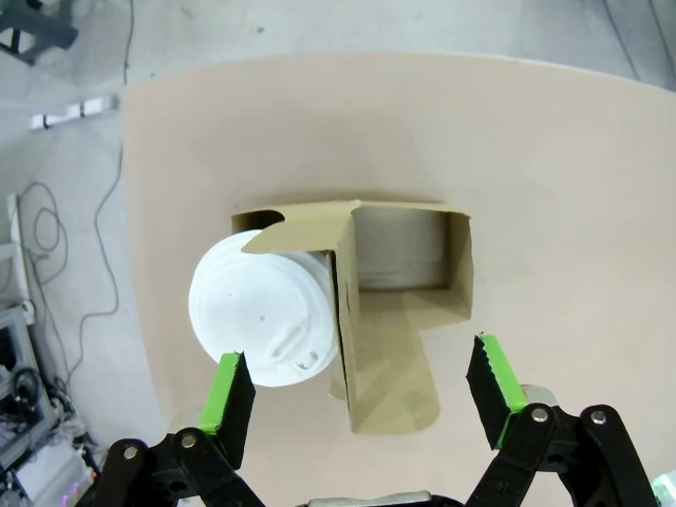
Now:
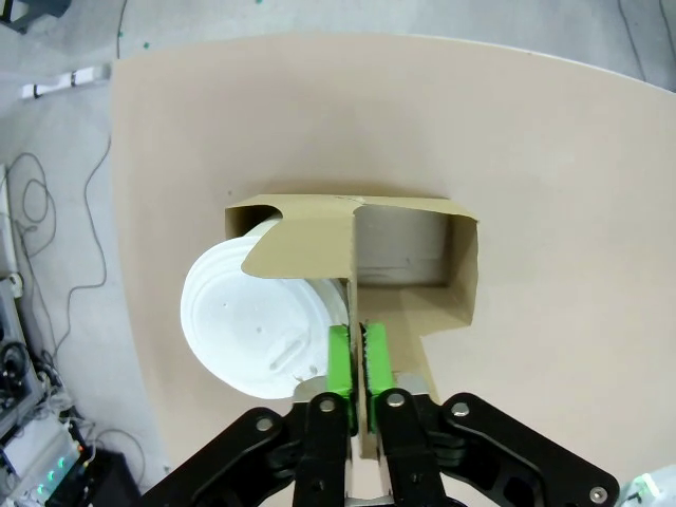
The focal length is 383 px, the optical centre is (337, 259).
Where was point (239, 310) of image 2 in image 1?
[242, 298]
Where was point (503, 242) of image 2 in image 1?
[499, 243]
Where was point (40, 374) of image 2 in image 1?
[53, 400]
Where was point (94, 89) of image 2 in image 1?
[103, 119]
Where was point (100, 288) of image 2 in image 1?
[113, 315]
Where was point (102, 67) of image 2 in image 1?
[110, 97]
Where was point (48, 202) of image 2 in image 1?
[59, 230]
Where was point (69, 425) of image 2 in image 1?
[82, 451]
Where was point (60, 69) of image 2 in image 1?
[69, 99]
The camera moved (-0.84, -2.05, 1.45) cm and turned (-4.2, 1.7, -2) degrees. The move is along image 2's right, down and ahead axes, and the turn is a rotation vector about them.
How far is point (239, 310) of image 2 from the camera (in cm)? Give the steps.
In image 1: (242, 298)
Lens distortion: small
Without the rotation = (242, 298) rotated by (4.2, -1.7, 2) degrees = (229, 266)
Shift in y = 266 − 310 = -44 px
Pixels from centre = 266 − 259 = 7 px
Depth = (focal length × move down − pixels from centre × move ahead) / shift = (383 × (-2.05) − 7 × 1.45) / (-44) = (-785.15 − 10.15) / (-44) = -795.3 / (-44) = 18.1 cm
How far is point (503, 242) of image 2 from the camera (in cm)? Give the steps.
In image 1: (499, 243)
Lens distortion: too large to triangulate
Depth by eye ≈ 34.9 cm
